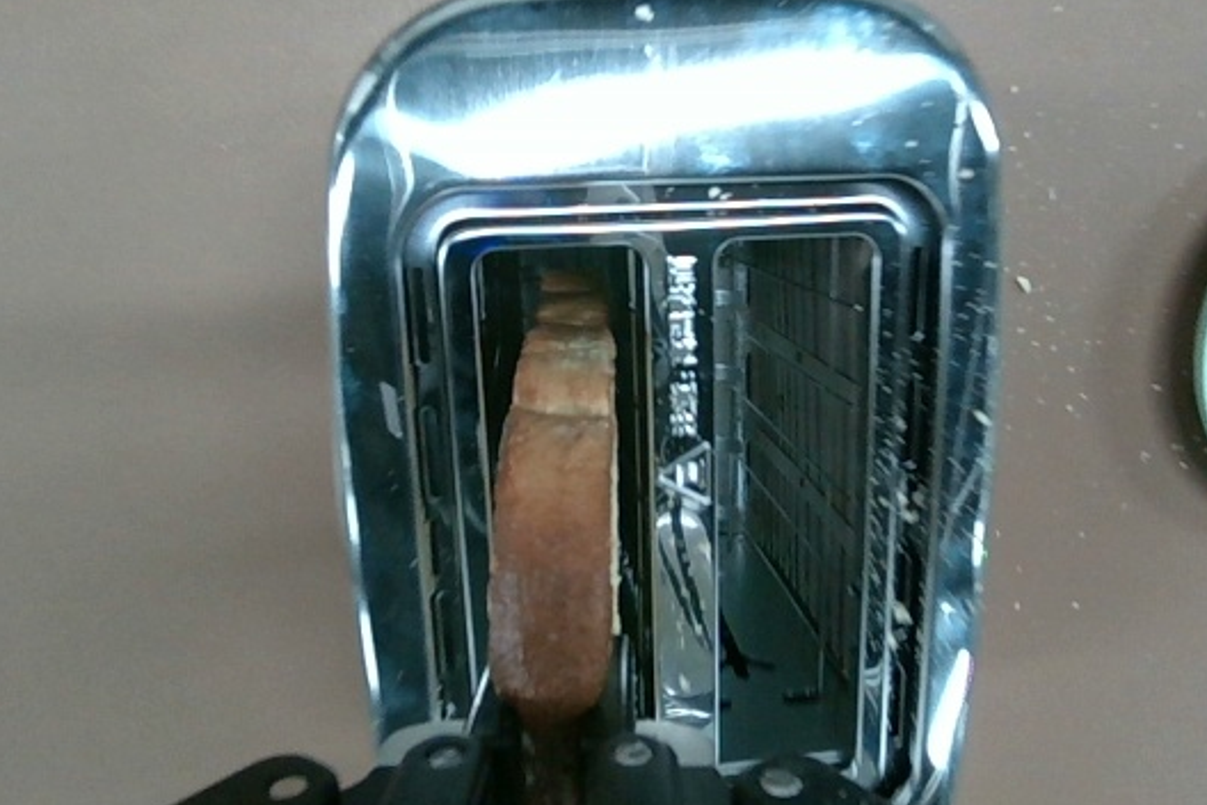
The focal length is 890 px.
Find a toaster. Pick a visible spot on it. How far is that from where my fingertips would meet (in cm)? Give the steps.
Where the fingertips would meet: at (559, 685), depth ≈ 16.4 cm
Toaster: at (757, 152), depth ≈ 18.5 cm
Ahead = object depth − fingertip depth = 18.5 − 16.4 = 2.1 cm
Right of the fingertips ≈ 4.0 cm
Down from the fingertips ≈ -10.4 cm
Distance = √(ahead² + right² + down²) = √(2.1² + 4.0² + (-10.4)²) = 11.3 cm
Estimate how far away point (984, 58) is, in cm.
37.2
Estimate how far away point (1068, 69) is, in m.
0.38
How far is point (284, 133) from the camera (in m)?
0.35
